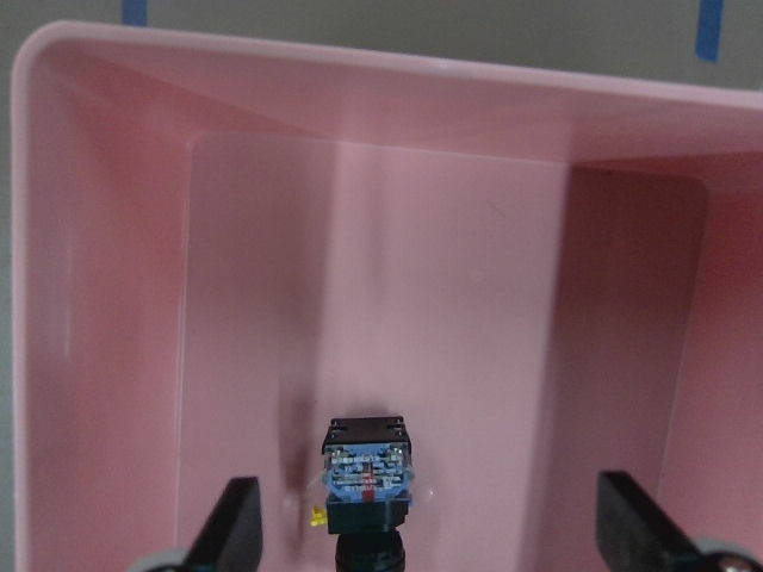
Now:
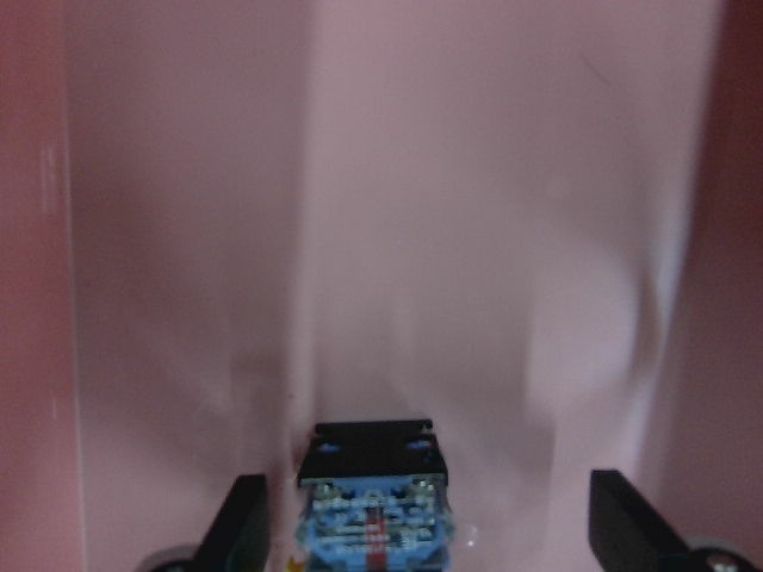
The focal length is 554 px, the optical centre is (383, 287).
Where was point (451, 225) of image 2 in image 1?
[413, 299]
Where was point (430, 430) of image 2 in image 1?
[402, 422]
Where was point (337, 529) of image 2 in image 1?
[345, 476]
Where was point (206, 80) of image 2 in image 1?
[273, 216]
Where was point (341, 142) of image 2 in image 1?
[349, 250]
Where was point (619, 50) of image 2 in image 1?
[508, 200]
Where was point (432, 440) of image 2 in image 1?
[402, 427]
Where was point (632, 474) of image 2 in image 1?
[530, 454]
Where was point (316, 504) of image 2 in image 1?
[333, 460]
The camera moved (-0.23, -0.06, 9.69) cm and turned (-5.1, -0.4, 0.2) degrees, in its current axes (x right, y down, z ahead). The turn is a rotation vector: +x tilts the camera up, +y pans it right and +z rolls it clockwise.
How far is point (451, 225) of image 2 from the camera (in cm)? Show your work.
Match in image 1: (413, 299)
Lens distortion: small
Corrected for the turn = (413, 299) rotated by (5.1, 0.4, -0.2) degrees = (417, 250)
Shift in x = 417 − 451 = -34 px
Pixels from centre = 417 − 383 = 34 px
Depth = (focal length × move right − pixels from centre × move ahead) ÷ shift = (554 × (-0.23) − 34 × 9.69) ÷ (-34) = (-127.42 − 329.46) ÷ (-34) = -456.88 ÷ (-34) = 13.4 cm
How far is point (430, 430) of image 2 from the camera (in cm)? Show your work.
Match in image 1: (402, 422)
Lens distortion: small
Corrected for the turn = (402, 422) rotated by (5.1, 0.4, -0.2) degrees = (406, 371)
Shift in y = 371 − 430 = -59 px
Pixels from centre = 371 − 287 = 84 px
Depth = (focal length × move down − pixels from centre × move ahead) ÷ shift = (554 × (-0.06) − 84 × 9.69) ÷ (-59) = (-33.24 − 813.96) ÷ (-59) = -847.2 ÷ (-59) = 14.4 cm
